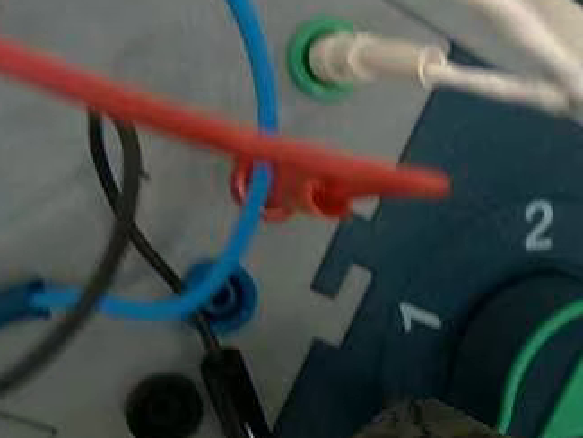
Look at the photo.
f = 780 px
1. Please report the distance between the lens and the point at (x=427, y=352). Use inches.
6.1
2. Give an estimate of the distance between the point at (x=427, y=352) and the point at (x=479, y=67). Use inches.
2.3
3. At what distance from the camera does the point at (x=92, y=350) appear (inches)?
5.4
4. How far away does the point at (x=78, y=236) sit from the point where this was shot (inches)?
5.3
5. Is the point at (x=47, y=194) nearer than 2.3 inches to the camera or not?
no
6. In this image, is the point at (x=479, y=67) over 10 inches away from the camera?
no
